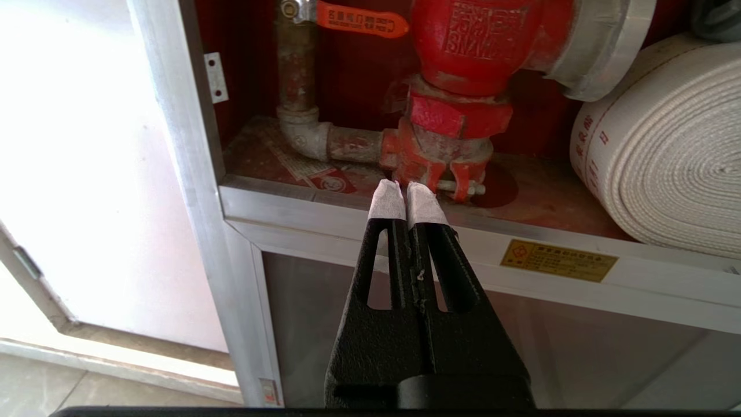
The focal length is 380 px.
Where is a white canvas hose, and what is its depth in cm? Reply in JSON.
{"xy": [655, 135], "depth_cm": 29.2}
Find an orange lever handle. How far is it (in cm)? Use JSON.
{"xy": [340, 18], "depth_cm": 28.3}
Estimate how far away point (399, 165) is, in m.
0.372
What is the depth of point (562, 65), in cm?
28.6
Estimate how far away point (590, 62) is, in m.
0.277
